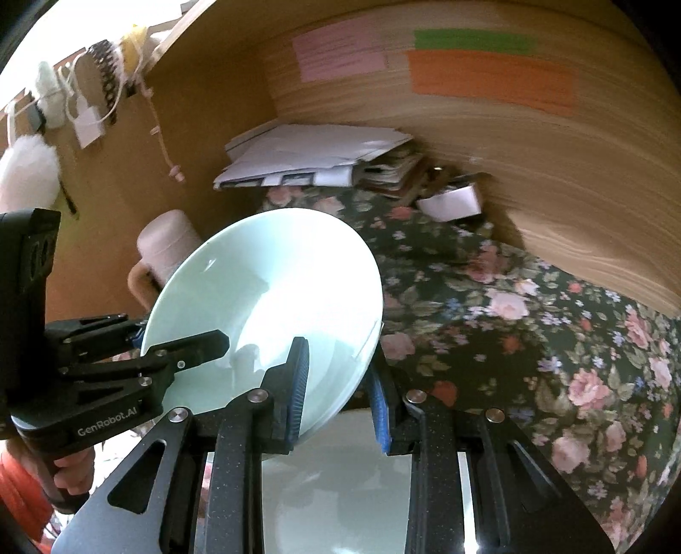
Operator: Let me check the distance from the point at (146, 303) to the point at (408, 353). (in millimetres)
Robot: Estimated: 326 millimetres.
Operator: Camera distance of the point at (408, 353), in millimetres?
Robot: I'd estimate 240 millimetres.
Operator: What's the depth to the point at (262, 388), in millimetres?
Robot: The camera is 81 millimetres from the point at (262, 388).
Operator: Now find how far the point at (167, 422) is from the point at (303, 280). (in millimetres)
Robot: Straight line: 117 millimetres.
Operator: Looking at this photo, what's the depth of the point at (167, 422), in millimetres?
Robot: 60 millimetres, roughly.
